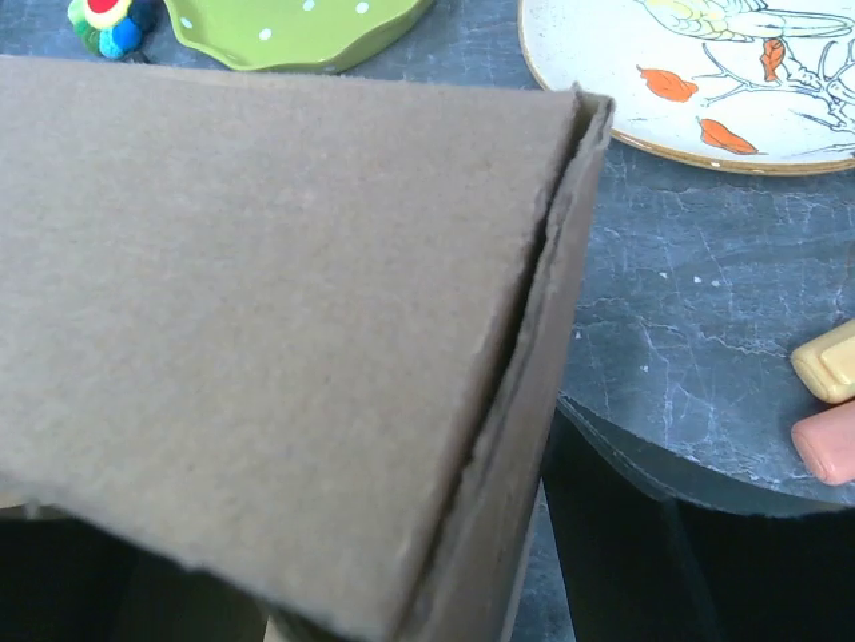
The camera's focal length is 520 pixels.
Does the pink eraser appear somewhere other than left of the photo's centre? yes
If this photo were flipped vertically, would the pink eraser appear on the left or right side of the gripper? right
